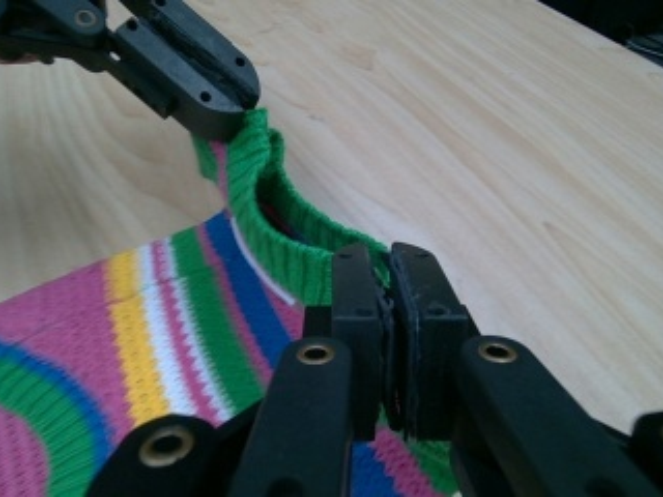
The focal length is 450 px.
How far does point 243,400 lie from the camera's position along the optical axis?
0.585 ft

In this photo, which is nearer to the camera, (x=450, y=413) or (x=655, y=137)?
(x=450, y=413)

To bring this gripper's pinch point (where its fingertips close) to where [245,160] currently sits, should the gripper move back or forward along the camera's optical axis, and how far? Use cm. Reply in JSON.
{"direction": "forward", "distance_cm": 3.3}

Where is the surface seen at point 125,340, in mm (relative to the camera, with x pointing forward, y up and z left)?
(195, -40, 88)

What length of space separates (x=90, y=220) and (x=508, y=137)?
250mm

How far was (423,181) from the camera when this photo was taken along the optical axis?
0.259 metres

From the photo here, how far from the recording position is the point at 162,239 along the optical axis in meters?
0.230

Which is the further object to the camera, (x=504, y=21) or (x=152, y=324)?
(x=504, y=21)

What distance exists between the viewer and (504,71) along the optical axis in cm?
32.4

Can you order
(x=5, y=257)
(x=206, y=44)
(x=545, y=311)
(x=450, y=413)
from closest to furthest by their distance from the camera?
1. (x=450, y=413)
2. (x=206, y=44)
3. (x=545, y=311)
4. (x=5, y=257)

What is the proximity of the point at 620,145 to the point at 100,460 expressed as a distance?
31.6 cm

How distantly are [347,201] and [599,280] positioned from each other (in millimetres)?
133

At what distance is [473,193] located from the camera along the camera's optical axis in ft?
0.824

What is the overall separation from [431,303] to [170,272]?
0.170 metres

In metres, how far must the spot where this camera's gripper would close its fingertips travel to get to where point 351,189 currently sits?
0.150

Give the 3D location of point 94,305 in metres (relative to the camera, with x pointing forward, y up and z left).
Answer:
(0.206, -0.026, 0.107)

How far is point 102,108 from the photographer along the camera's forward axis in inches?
12.18

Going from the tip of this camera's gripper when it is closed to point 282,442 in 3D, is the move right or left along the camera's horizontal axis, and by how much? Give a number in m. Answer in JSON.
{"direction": "left", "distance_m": 0.017}

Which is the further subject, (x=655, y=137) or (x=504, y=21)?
(x=504, y=21)

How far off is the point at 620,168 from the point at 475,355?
0.253 meters

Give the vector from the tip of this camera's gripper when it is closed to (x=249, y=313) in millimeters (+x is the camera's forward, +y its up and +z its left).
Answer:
(92, -23, 48)

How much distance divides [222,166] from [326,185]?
0.366 ft

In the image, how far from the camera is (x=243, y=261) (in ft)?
0.723

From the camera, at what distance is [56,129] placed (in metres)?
0.298

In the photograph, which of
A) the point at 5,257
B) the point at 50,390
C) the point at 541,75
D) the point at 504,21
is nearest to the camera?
the point at 50,390

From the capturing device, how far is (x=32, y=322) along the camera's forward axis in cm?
20.0

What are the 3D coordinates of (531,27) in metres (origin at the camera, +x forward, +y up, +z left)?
(0.361, 0.181, -0.164)
